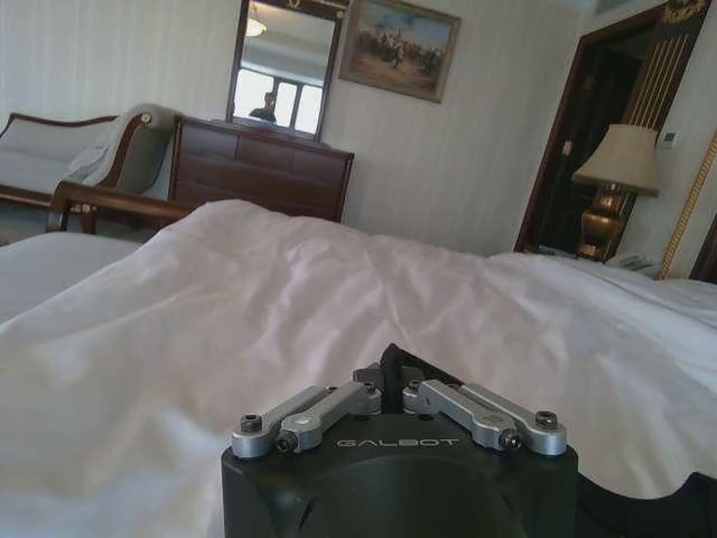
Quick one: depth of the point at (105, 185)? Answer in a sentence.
The camera sees the point at (105, 185) at a depth of 258 centimeters.
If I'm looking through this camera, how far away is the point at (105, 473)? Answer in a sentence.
The photo places the point at (105, 473) at a depth of 31 centimeters.
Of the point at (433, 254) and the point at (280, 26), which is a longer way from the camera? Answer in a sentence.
Between the point at (433, 254) and the point at (280, 26), the greater distance from the camera belongs to the point at (280, 26).
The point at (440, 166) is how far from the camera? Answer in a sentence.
Seen from the camera, the point at (440, 166) lies at a depth of 353 centimeters.
